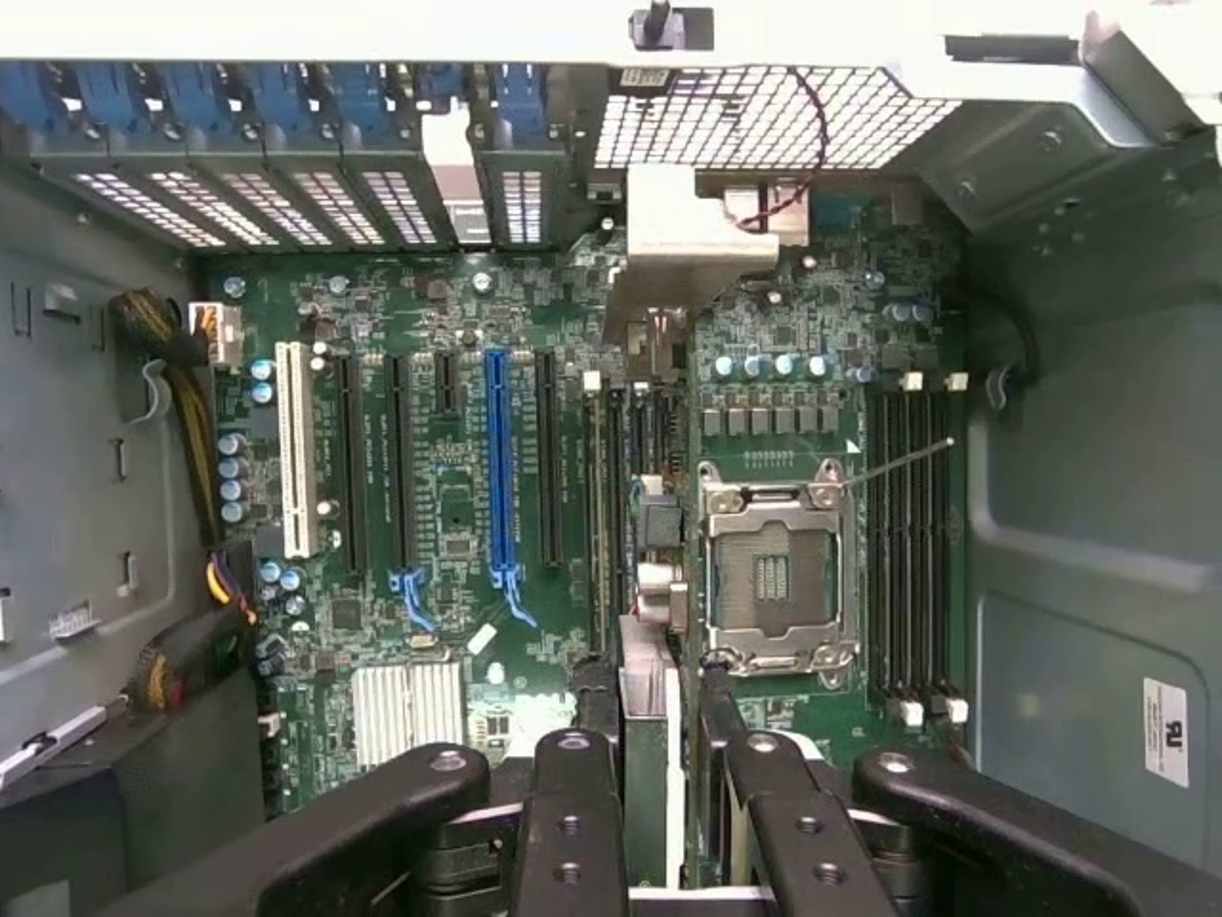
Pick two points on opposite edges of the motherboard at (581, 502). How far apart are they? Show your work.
Actual size ≈ 31.6 cm
Edge pixels: (230, 532), (963, 470)
Apparent size = √((963 - 230)² + (532 - 470)²) = 736 px
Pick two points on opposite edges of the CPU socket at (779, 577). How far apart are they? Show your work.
Actual size ≈ 8.3 cm
Edge pixels: (777, 483), (783, 673)
Apparent size = √((783 - 777)² + (673 - 483)²) = 190 px
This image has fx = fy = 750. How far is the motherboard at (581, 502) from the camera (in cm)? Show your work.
Depth = focal length × actual size / apparent size = 750 × 31.6 / 736 = 32.2 cm
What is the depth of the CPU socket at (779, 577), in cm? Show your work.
Depth = focal length × actual size / apparent size = 750 × 8.3 / 190 = 32.8 cm
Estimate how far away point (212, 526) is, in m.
0.30
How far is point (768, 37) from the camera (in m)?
0.17
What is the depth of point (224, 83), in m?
0.19
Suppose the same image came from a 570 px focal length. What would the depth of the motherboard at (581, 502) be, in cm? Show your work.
Depth = focal length × actual size / apparent size = 570 × 31.6 / 736 = 24.5 cm
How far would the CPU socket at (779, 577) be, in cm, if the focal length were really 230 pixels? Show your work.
Depth = focal length × actual size / apparent size = 230 × 8.3 / 190 = 10.0 cm
